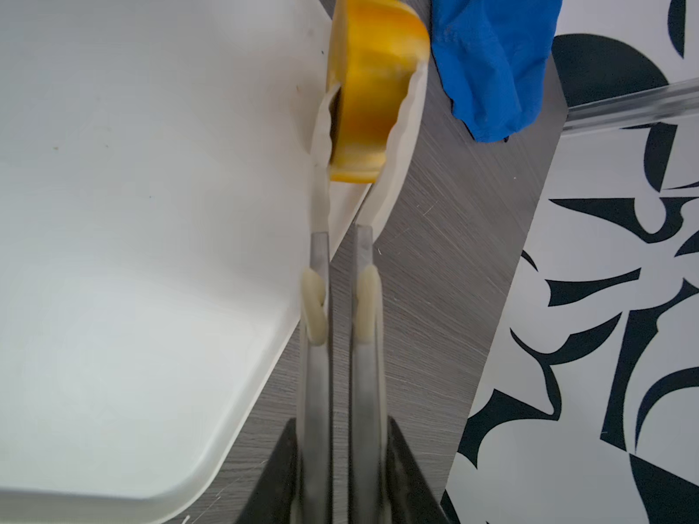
[request] Give the depth of the point at x=392, y=268 relative to the camera. Report lengths in inches. Answer in a sentence.
[reply] From the lens, the point at x=392, y=268 is about 11.2 inches away.
[request] 11 inches: is the point at x=570, y=362 farther than that from the camera?
[reply] yes
[request] Depth to the point at x=89, y=305, please. Report lengths in inches. Answer in a sentence.
[reply] Judging by eye, the point at x=89, y=305 is 5.6 inches from the camera.
